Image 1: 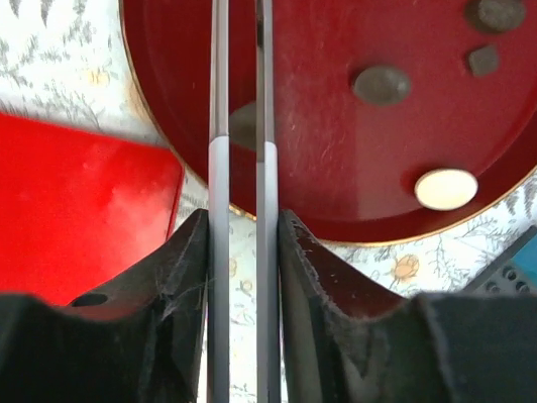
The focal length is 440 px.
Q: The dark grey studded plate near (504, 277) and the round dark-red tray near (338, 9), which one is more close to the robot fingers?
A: the round dark-red tray
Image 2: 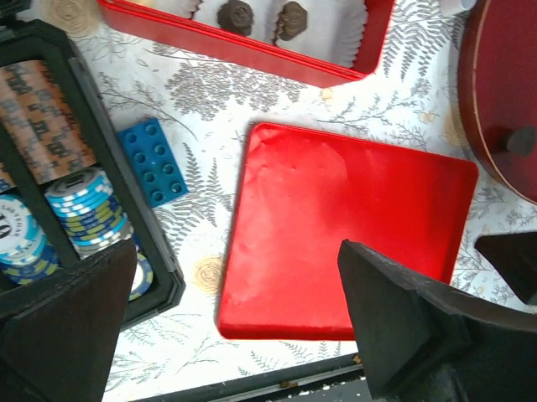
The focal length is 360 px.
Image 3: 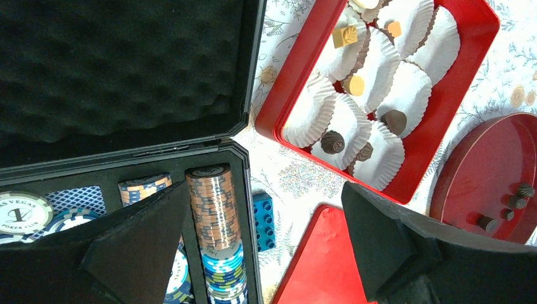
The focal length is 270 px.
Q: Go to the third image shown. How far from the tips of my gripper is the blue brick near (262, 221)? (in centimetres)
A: 16.7 cm
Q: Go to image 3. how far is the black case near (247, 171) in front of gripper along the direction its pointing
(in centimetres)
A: 6.8 cm
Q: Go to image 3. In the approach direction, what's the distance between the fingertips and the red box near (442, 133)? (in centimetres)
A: 14.7 cm
